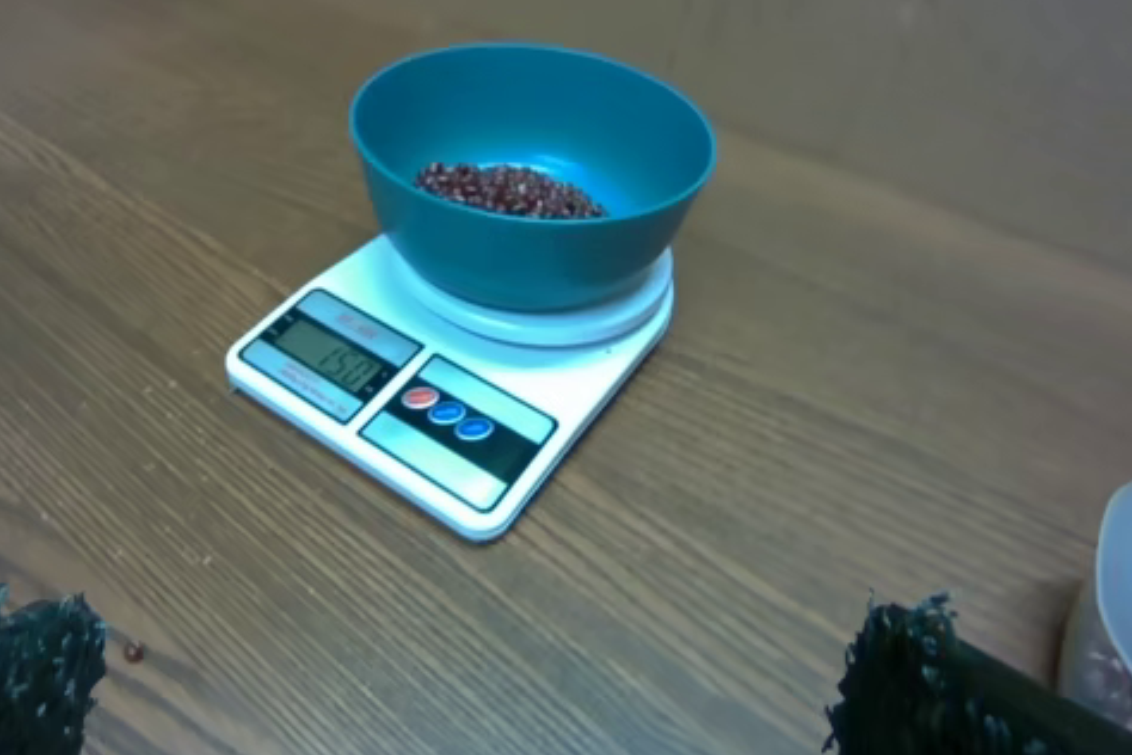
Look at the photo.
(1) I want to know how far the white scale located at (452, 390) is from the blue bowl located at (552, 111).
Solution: About 7.1 in apart.
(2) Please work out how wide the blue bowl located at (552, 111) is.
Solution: The blue bowl located at (552, 111): about 6.1 in.
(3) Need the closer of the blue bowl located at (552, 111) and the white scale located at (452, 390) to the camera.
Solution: I'd say the white scale.
